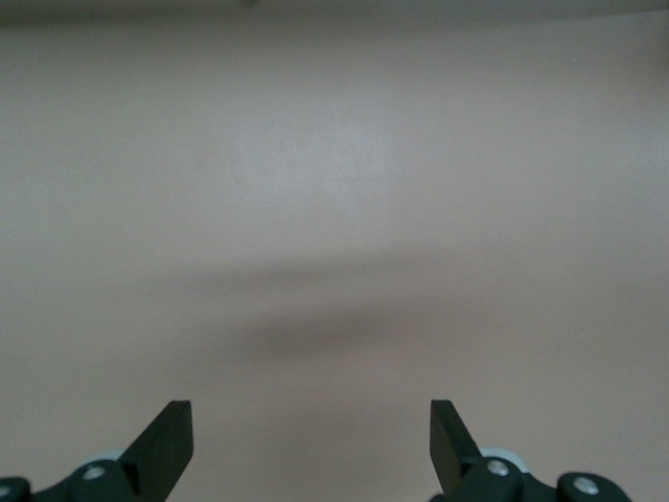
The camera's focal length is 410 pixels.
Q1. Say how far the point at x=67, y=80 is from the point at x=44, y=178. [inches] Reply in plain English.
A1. The vector from the point at x=67, y=80 to the point at x=44, y=178 has a length of 4.9 inches.

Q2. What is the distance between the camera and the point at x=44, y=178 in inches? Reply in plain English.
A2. From the viewpoint of this photo, the point at x=44, y=178 is 19.6 inches away.

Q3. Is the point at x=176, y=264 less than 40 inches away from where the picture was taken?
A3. yes

